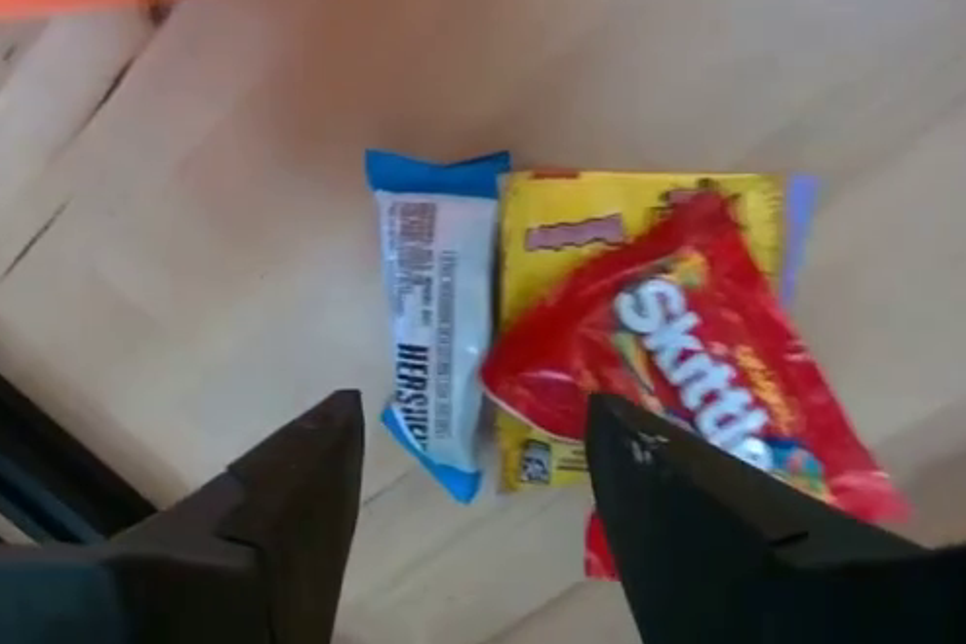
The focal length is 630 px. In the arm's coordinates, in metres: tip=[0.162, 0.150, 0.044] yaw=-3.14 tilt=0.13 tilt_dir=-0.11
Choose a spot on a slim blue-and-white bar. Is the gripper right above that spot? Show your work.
Slim blue-and-white bar: at (424, 319)
Spot straight below the gripper: (489, 343)
Offset right in the image ≈ -0.015 m
Offset up in the image ≈ 0.005 m
Image right, in the arm's axes = (cos(yaw), sin(yaw)) = (cos(-3.14), sin(-3.14)) = (-1.000, -0.002)
Image up, in the arm's axes = (-sin(yaw), cos(yaw)) = (0.002, -1.000)
Move = offset right · image right + offset up · image up = -0.015 · (-1.000, -0.002) + 0.005 · (0.002, -1.000) = (0.015, -0.005) m
Target = tip + move = (0.162, 0.150) + (0.015, -0.005) = (0.177, 0.145) m
Length of the move = √(0.015² + (-0.005)²) = 0.016 m
Lined up (within 0.02 m)? 0.016 < 0.02, so yes
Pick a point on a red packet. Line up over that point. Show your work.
Red packet: at (684, 379)
Spot straight below the gripper: (489, 343)
Offset right in the image ≈ 0.043 m
Offset up in the image ≈ -0.006 m
Image right, in the arm's axes = (cos(yaw), sin(yaw)) = (cos(-3.14), sin(-3.14)) = (-1.000, -0.002)
Image up, in the arm's axes = (-sin(yaw), cos(yaw)) = (0.002, -1.000)
Move = offset right · image right + offset up · image up = 0.043 · (-1.000, -0.002) + (-0.006) · (0.002, -1.000) = (-0.043, 0.006) m
Target = tip + move = (0.162, 0.150) + (-0.043, 0.006) = (0.119, 0.156) m
Length of the move = √((-0.043)² + 0.006²) = 0.043 m
Lined up already (within 0.02 m)? 0.043 ≥ 0.02, so no
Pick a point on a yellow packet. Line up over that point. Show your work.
Yellow packet: at (578, 250)
Spot straight below the gripper: (489, 343)
Offset right in the image ≈ 0.020 m
Offset up in the image ≈ 0.020 m
Image right, in the arm's axes = (cos(yaw), sin(yaw)) = (cos(-3.14), sin(-3.14)) = (-1.000, -0.002)
Image up, in the arm's axes = (-sin(yaw), cos(yaw)) = (0.002, -1.000)
Move = offset right · image right + offset up · image up = 0.020 · (-1.000, -0.002) + 0.020 · (0.002, -1.000) = (-0.020, -0.020) m
Target = tip + move = (0.162, 0.150) + (-0.020, -0.020) = (0.142, 0.130) m
Length of the move = √((-0.020)² + (-0.020)²) = 0.028 m
Lined up already (within 0.02 m)? 0.028 ≥ 0.02, so no
